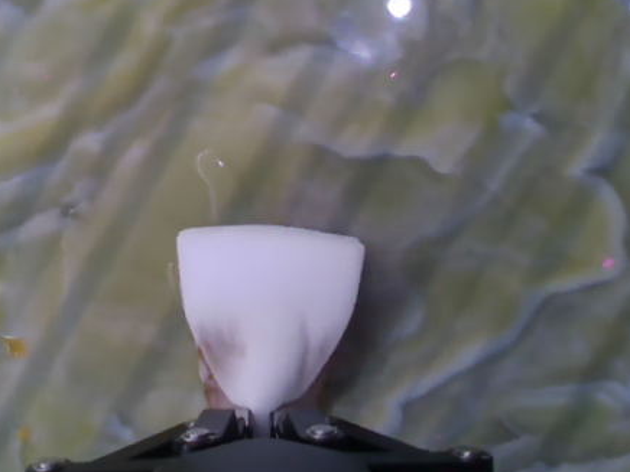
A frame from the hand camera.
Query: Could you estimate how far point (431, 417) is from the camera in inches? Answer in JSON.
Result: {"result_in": 10.7}
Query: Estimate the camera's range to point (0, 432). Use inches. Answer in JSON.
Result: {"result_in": 10.5}
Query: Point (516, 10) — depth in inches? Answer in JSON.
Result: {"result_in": 10.7}
